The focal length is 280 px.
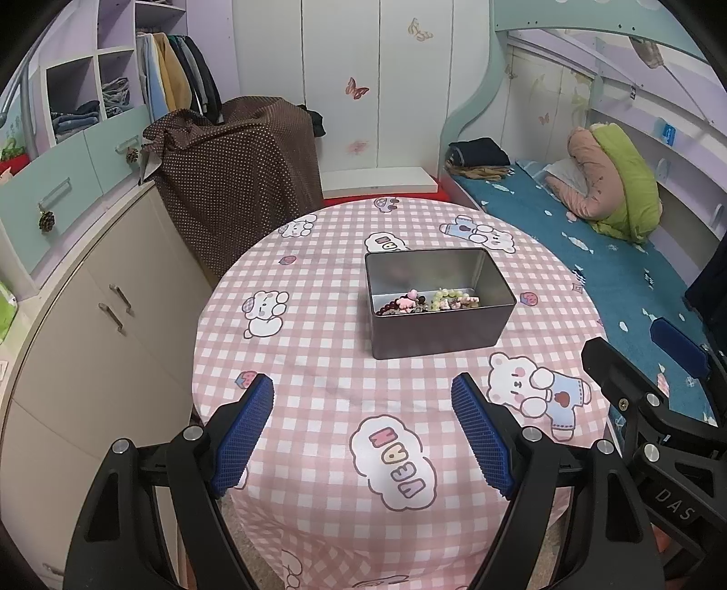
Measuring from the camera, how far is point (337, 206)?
52.5 cm

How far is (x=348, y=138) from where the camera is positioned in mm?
1402

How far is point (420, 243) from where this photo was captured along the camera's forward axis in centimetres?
43.1

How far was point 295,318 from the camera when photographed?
332 mm

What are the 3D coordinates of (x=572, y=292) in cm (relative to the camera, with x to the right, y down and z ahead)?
(31.9, -1.9, 34.8)

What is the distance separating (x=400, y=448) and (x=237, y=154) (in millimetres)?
881

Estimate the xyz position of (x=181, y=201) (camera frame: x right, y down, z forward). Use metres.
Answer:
(-0.671, -0.374, 0.814)

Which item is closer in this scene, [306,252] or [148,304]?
[306,252]

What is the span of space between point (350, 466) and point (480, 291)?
249 mm

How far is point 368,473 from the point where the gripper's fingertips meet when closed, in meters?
0.132

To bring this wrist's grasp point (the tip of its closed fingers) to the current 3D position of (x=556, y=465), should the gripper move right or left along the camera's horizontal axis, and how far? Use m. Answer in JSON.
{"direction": "right", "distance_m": 0.053}

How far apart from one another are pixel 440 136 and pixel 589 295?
1234 mm

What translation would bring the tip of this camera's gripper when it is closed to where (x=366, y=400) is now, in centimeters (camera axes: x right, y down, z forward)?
(0.1, 5.7, 12.7)

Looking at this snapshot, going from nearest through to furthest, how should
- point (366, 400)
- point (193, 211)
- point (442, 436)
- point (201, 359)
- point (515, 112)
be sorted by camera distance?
point (442, 436)
point (366, 400)
point (201, 359)
point (193, 211)
point (515, 112)

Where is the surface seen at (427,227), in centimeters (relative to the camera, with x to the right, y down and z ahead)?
(10.7, -13.2, 46.4)

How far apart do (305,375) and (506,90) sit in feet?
6.080

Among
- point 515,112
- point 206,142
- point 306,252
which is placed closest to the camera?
point 306,252

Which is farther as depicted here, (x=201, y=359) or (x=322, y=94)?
(x=322, y=94)

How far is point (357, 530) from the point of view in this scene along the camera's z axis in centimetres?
16.9

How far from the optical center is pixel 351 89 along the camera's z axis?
1.184 metres

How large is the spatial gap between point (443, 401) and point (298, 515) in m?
0.170

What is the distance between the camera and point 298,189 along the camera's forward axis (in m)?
0.910

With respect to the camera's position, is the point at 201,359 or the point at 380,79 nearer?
the point at 201,359

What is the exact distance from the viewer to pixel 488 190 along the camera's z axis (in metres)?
1.228

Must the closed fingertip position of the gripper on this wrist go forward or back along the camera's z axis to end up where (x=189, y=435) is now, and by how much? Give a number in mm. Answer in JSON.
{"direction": "back", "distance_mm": 65}

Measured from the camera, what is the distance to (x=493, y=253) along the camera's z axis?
1.350ft

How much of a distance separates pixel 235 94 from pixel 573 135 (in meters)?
1.854
